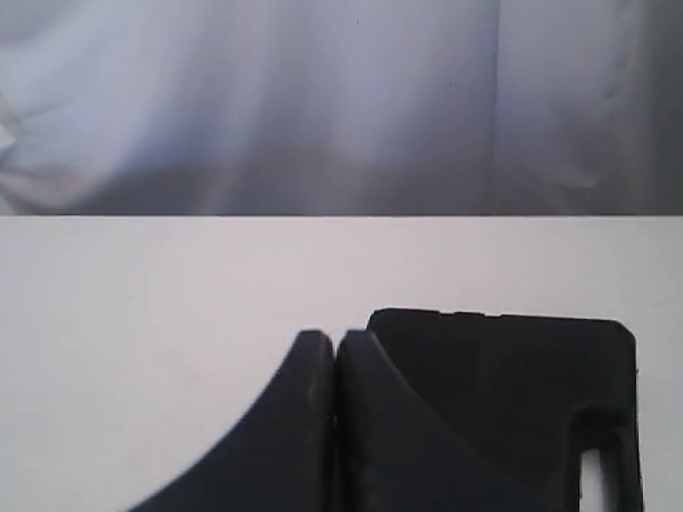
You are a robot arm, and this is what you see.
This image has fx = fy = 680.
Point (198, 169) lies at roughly 96.5 centimetres from the camera.
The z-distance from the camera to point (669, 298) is 61.6 centimetres.
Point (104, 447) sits 62.4 centimetres from the camera.
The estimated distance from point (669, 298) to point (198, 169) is 62.7 centimetres.
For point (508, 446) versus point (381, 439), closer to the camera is point (381, 439).
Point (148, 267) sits 79.3 centimetres from the camera.
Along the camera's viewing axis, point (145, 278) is 77.9 centimetres out.
